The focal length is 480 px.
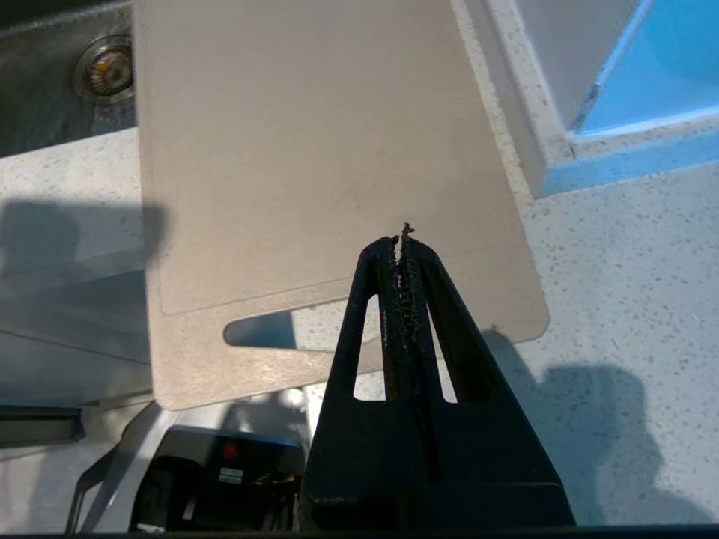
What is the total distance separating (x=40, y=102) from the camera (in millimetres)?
653

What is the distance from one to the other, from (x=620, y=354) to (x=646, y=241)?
7.6 cm

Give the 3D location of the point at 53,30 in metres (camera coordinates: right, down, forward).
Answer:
(-0.446, -0.349, 0.694)

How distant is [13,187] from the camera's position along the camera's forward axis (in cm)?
34.9

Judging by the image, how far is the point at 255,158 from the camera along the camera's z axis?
1.093 ft

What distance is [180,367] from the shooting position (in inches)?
11.93

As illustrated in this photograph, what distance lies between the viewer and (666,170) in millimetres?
319

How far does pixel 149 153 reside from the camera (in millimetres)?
339

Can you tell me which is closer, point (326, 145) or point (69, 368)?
point (326, 145)

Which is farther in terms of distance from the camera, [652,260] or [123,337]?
[123,337]

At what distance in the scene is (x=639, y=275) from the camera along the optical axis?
11.88 inches

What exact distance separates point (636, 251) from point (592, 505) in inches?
6.08

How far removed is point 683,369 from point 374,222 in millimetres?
202

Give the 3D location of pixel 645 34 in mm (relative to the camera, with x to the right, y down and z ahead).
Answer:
(124, -102, 211)

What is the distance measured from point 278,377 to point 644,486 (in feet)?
0.70

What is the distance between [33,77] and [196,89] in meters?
0.48

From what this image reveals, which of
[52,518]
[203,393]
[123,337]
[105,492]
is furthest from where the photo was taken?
[52,518]

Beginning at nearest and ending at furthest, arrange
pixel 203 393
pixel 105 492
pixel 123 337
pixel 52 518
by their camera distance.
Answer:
pixel 203 393 < pixel 123 337 < pixel 105 492 < pixel 52 518

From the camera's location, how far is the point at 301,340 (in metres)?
0.30

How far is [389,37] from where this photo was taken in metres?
0.35

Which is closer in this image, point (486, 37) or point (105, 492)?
point (486, 37)

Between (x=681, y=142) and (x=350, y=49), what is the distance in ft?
0.73

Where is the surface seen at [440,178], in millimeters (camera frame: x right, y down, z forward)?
(53, -60, 320)
